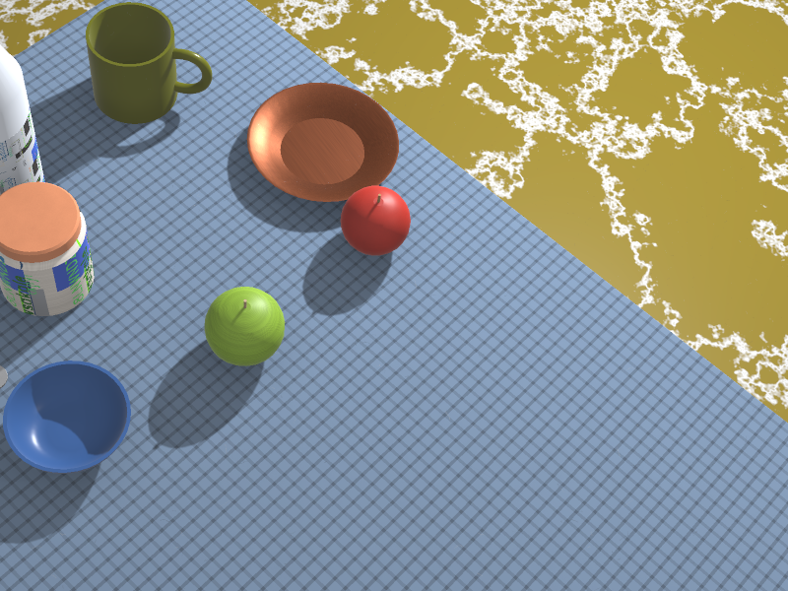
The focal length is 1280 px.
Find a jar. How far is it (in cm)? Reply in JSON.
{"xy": [43, 249], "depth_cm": 103.9}
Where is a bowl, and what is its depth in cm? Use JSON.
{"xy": [66, 417], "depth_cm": 106.4}
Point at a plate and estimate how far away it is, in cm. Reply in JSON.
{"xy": [322, 141], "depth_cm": 124.8}
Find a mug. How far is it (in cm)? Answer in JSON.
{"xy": [135, 44], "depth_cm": 125.9}
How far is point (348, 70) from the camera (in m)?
2.275
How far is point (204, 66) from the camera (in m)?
1.208
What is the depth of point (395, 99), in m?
2.250
